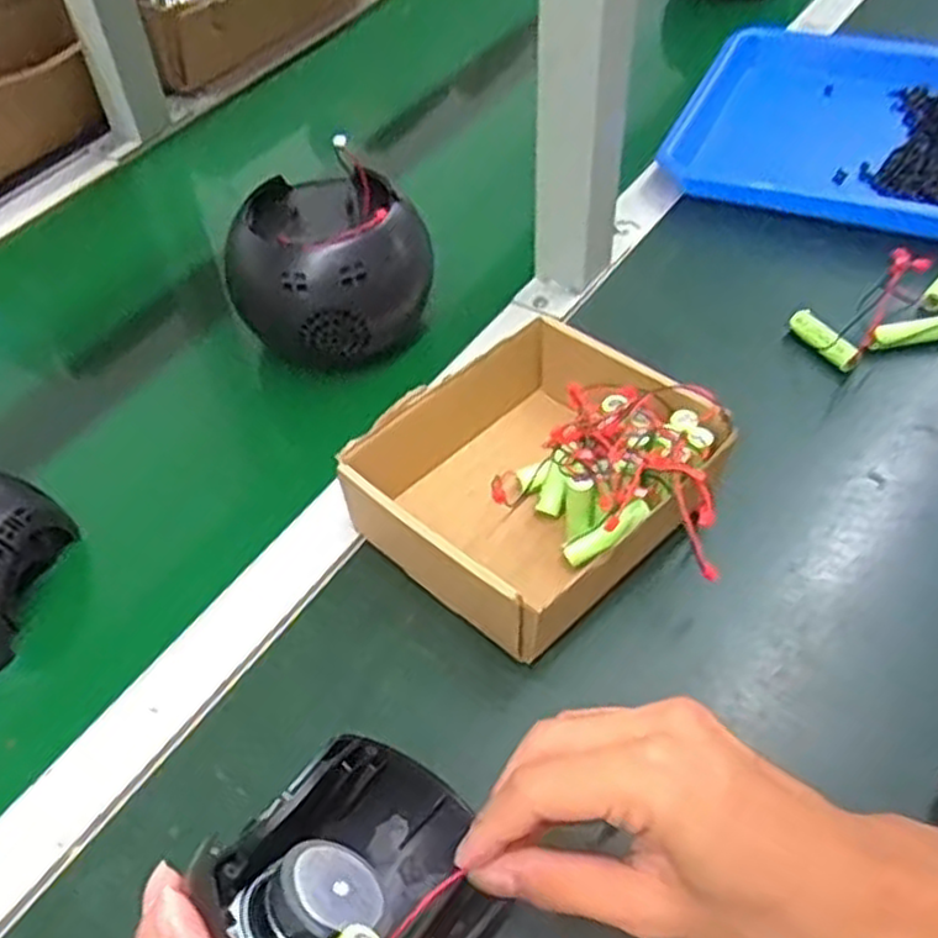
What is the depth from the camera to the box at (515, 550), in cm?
46.5
